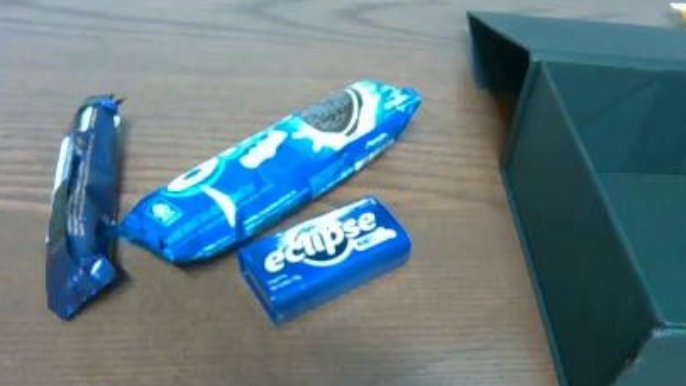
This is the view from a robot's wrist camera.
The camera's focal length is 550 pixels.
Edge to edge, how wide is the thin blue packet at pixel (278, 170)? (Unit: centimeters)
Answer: 4.2
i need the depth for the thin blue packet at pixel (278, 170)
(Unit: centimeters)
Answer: 28.1
